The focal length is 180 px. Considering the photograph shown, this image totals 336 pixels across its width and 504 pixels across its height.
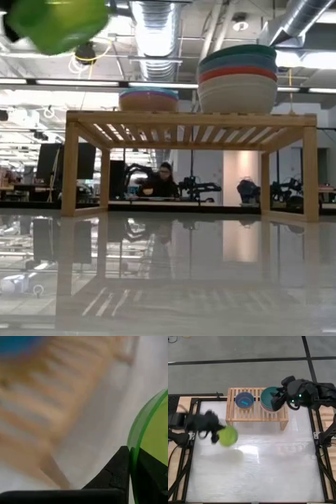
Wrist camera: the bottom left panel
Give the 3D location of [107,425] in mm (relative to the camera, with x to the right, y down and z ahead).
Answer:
(54, 12, 404)

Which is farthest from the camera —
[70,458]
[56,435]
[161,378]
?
[161,378]

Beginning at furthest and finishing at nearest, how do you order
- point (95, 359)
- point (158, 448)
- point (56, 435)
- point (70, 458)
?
point (70, 458) → point (95, 359) → point (56, 435) → point (158, 448)

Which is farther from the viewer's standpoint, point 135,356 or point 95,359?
point 135,356

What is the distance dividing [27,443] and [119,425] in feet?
0.809

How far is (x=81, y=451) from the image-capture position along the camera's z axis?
0.376 meters

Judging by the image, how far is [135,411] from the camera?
16.50 inches

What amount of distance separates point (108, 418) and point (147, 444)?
285 mm

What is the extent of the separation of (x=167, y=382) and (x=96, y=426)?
24.1cm

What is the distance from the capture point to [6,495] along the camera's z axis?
0.038 m

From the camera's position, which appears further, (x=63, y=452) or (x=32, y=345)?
(x=63, y=452)

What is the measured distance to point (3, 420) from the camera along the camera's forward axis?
21.4 centimetres

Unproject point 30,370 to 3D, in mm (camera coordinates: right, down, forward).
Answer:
(-68, -65, 247)

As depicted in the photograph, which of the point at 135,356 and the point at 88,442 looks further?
the point at 135,356

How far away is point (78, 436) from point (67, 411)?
0.602ft

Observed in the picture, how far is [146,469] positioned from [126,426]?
1.102 feet

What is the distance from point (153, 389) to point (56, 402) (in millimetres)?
322

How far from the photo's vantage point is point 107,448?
14.75 inches

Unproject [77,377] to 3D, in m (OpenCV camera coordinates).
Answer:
(-0.008, -0.057, 0.240)

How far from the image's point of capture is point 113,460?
0.083 metres

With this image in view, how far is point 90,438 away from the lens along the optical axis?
38.9 cm

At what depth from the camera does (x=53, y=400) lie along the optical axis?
0.735ft

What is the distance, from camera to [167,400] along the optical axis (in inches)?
5.03
